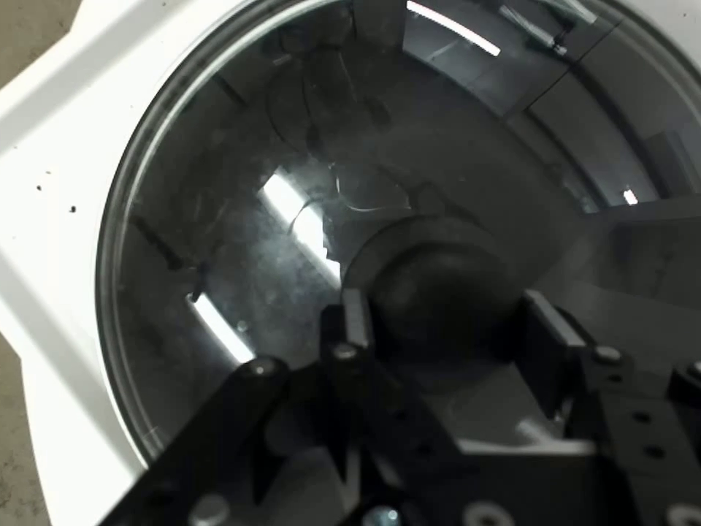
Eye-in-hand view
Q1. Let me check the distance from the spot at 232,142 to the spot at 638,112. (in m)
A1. Straight line: 0.154 m.

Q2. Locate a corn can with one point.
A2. This photo doesn't show any corn can.

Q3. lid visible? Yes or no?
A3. yes

